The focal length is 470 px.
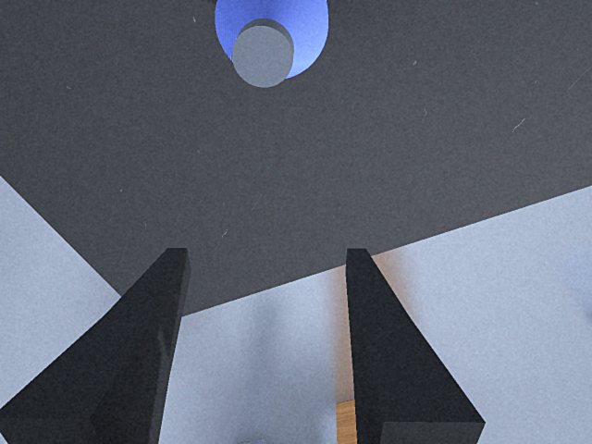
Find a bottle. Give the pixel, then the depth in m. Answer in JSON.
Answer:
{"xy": [269, 36], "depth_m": 0.222}

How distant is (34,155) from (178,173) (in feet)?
0.496

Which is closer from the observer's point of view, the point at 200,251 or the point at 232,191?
the point at 232,191

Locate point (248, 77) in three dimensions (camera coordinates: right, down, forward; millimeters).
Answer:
(-24, -73, 235)

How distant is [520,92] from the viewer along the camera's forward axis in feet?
1.421

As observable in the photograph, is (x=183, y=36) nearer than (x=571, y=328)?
Yes

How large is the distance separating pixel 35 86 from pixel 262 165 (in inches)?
8.98

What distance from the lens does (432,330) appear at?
201.0 centimetres

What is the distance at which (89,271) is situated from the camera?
1.862 metres

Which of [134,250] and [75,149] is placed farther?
[134,250]

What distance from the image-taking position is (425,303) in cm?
191.0

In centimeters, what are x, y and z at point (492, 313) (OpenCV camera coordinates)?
(81.0, 37.6, 193.0)

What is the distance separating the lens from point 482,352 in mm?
2091

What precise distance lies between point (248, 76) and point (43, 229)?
1.762m

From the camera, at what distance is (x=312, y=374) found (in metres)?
2.232

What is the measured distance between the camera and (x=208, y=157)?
487 mm

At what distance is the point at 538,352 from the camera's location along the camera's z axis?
207.7cm

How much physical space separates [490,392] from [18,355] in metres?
2.275
